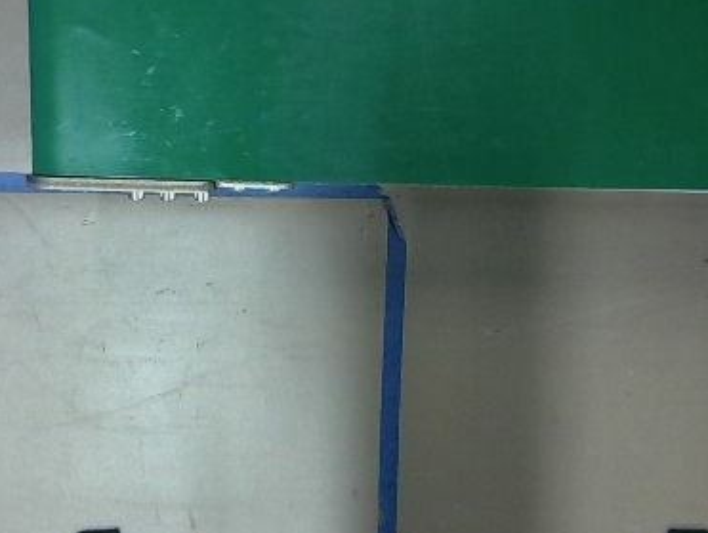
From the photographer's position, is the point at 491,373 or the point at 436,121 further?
the point at 491,373

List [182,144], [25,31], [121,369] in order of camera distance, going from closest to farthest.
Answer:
[182,144] < [25,31] < [121,369]

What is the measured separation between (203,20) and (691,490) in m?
0.353

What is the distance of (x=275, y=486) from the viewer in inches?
18.85

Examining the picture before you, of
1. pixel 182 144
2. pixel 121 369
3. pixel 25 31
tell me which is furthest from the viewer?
pixel 121 369

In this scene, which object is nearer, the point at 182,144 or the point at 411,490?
the point at 182,144

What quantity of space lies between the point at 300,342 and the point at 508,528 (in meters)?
0.152

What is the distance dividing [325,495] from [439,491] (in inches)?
2.42

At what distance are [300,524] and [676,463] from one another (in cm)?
20.5

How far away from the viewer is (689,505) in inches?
19.25

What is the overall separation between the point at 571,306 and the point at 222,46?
22.6 centimetres

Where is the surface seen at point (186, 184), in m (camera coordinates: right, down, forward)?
(-0.072, -0.035, 0.376)

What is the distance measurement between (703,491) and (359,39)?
0.310m

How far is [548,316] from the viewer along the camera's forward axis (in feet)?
1.531

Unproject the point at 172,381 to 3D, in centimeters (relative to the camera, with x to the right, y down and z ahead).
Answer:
(-9.5, 6.0, 46.6)

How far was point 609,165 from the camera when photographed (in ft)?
1.250

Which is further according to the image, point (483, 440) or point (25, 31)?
point (483, 440)

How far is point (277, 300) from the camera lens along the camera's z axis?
0.460 m

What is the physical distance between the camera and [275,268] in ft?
1.499

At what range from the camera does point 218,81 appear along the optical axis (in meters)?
0.369

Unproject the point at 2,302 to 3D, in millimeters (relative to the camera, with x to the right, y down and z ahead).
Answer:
(-182, 19, 455)

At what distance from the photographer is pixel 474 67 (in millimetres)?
372

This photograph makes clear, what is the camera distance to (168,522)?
48.1 cm
